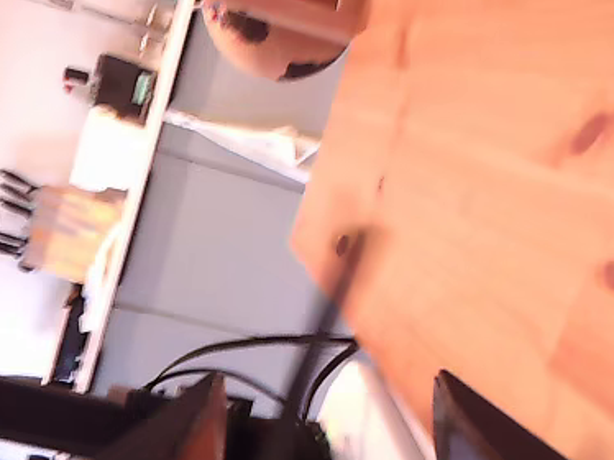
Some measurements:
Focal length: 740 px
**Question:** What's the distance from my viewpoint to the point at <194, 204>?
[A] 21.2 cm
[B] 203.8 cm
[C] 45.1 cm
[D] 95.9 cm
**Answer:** [B]

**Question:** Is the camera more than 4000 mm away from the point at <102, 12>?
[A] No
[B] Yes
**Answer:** [A]

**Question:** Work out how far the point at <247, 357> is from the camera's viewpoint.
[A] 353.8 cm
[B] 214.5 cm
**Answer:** [B]

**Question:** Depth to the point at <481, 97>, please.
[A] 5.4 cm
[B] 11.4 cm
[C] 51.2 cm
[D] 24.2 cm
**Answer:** [C]

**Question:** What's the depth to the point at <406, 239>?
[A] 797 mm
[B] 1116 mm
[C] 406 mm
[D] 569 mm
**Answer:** [D]

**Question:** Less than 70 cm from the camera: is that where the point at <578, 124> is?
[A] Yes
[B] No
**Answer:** [A]

